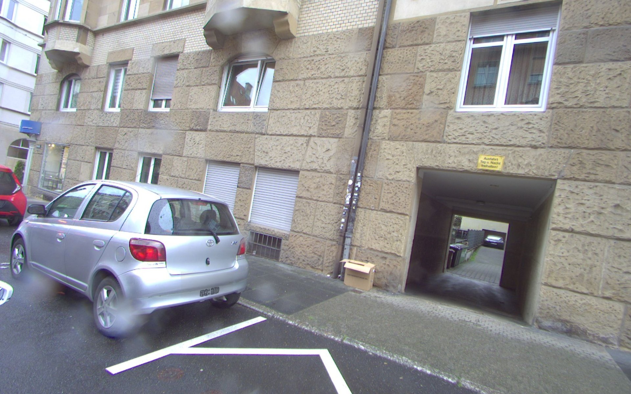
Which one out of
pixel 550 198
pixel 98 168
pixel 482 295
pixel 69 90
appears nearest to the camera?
pixel 550 198

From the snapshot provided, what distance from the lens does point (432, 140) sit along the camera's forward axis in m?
6.07

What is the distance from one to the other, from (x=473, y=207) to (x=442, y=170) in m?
8.03

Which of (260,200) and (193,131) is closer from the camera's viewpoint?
(260,200)

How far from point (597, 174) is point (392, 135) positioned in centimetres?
327

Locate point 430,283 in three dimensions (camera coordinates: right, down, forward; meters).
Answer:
(3.57, 2.38, 10.25)

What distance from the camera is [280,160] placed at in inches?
308

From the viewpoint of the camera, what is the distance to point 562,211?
500cm

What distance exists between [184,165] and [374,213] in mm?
6096

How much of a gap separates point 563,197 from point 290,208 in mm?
5210

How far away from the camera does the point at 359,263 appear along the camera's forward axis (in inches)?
254

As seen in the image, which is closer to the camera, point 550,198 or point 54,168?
point 550,198

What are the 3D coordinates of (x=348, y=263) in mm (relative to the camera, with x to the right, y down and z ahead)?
(625, 1081, 6326)

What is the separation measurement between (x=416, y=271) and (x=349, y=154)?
4.91m

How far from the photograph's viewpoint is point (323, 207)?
23.4 ft

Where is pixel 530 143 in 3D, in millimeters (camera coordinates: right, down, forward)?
(3479, -978, 5275)

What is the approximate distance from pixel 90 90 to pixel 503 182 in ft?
49.2

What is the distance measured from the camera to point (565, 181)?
5029mm

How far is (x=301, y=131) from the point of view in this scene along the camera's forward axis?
7.62 m

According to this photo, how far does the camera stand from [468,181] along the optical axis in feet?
22.9

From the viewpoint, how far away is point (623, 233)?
4628mm

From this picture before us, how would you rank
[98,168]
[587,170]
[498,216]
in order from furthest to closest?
[498,216], [98,168], [587,170]
